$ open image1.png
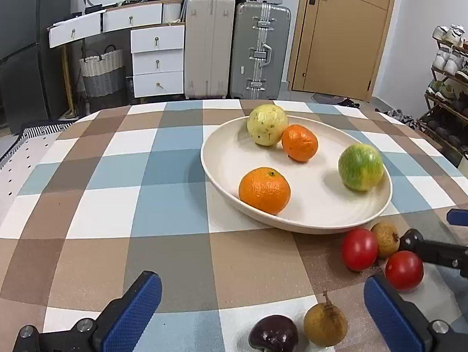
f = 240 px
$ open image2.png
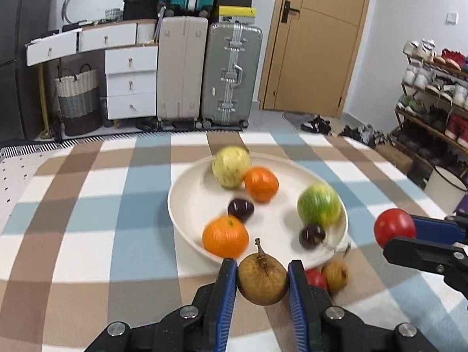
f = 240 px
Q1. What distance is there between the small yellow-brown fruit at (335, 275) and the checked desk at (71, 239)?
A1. 0.305m

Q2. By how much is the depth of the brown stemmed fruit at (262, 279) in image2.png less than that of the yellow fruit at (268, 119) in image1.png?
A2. 0.178m

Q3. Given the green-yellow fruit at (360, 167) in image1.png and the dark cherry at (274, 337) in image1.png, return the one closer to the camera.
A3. the dark cherry

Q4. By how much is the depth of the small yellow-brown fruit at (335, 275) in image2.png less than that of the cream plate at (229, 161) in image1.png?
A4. 0.062m

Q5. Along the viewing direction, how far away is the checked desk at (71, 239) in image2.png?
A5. 0.225m

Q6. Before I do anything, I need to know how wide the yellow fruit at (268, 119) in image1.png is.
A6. 0.051m

